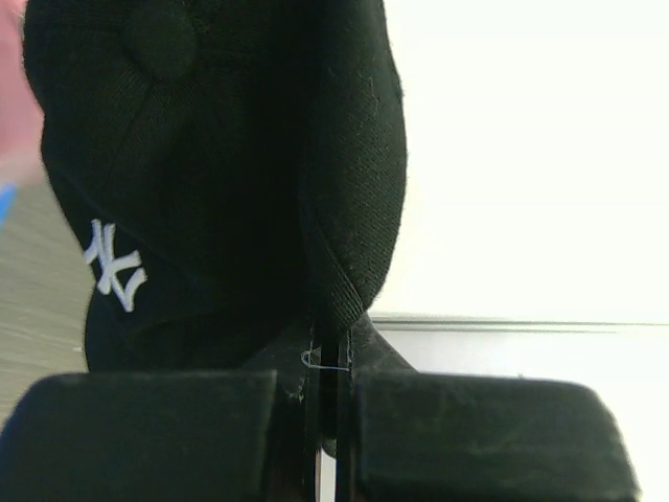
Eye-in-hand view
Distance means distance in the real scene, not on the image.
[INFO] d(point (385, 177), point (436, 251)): 637 mm
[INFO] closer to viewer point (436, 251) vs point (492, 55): Point (492, 55)
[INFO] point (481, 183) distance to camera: 526 mm
